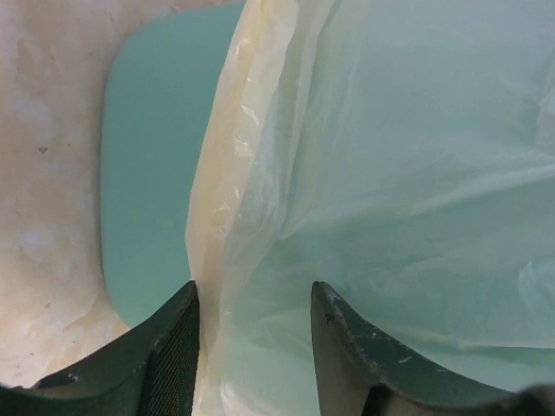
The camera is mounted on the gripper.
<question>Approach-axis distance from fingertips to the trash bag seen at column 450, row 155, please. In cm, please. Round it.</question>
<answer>Estimated 4 centimeters.</answer>
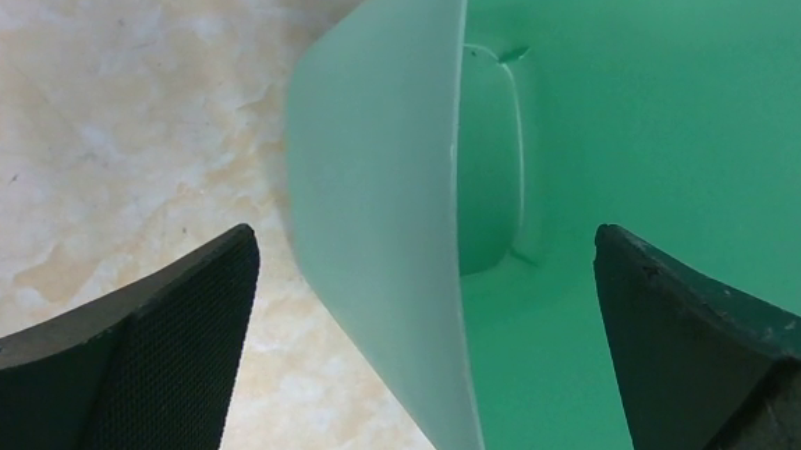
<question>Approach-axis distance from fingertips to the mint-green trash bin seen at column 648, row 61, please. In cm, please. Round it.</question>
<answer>Estimated 18 centimeters.</answer>
